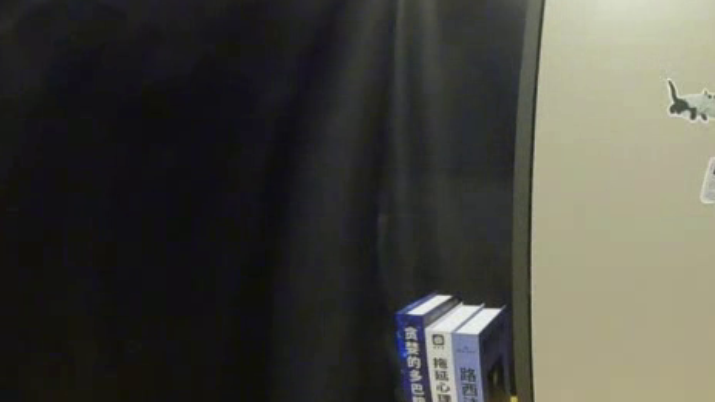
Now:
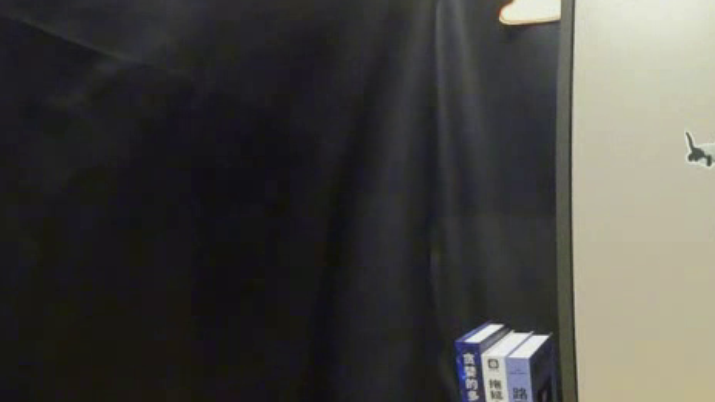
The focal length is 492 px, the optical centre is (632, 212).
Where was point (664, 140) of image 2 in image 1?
[644, 90]
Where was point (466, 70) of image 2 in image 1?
[428, 21]
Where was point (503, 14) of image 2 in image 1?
out of view
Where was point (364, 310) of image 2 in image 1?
[303, 278]
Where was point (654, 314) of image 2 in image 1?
[622, 287]
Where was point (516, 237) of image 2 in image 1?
[470, 204]
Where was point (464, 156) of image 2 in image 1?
[419, 114]
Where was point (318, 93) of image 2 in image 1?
[266, 35]
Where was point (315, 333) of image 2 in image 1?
[248, 302]
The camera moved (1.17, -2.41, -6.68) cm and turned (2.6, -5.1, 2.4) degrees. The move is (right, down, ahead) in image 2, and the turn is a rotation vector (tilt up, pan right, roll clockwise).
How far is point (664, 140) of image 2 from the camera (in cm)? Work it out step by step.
Same point in image 1: (644, 90)
Lens distortion: too large to triangulate
Estimated depth ~ 51.2 cm
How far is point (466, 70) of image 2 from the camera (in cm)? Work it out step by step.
Same point in image 1: (428, 21)
Lens distortion: too large to triangulate
Estimated depth ~ 97.3 cm
